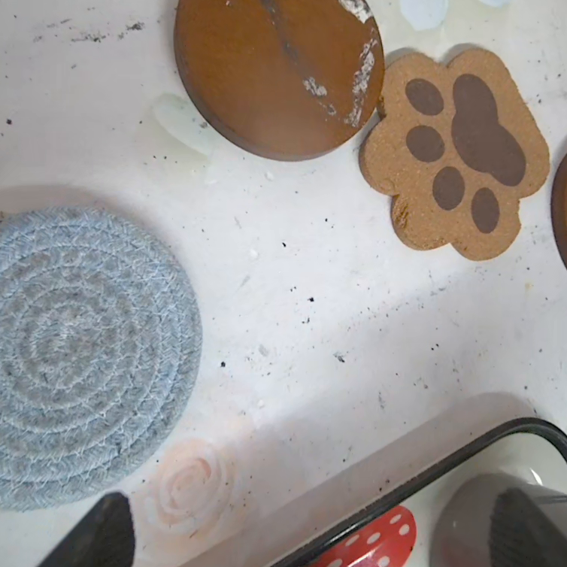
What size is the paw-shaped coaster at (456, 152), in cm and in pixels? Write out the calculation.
Real size ≈ 11.9 cm
Edge pixels: (401, 56), (502, 251)
Apparent size = √((502 − 401)² + (251 − 56)²) = 220 px
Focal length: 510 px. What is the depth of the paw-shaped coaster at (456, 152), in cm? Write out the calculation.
Distance = focal length × real size ÷ apparent size = 510 × 11.9 ÷ 220 = 27.6 cm
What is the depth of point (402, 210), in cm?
27.4
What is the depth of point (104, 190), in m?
0.23
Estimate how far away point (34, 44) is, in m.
0.23
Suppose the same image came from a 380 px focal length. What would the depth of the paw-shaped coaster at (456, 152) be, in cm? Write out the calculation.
Distance = focal length × real size ÷ apparent size = 380 × 11.9 ÷ 220 = 20.6 cm
